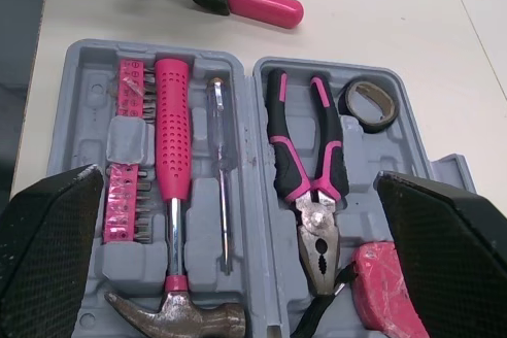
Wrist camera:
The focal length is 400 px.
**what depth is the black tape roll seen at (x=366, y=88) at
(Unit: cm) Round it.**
31 centimeters

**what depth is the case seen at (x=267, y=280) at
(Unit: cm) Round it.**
23 centimeters

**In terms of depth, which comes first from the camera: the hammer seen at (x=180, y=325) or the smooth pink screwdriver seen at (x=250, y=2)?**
the hammer

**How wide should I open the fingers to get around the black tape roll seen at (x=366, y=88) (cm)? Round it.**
4 centimeters

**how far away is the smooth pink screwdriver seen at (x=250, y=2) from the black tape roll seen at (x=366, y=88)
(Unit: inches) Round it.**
5 inches

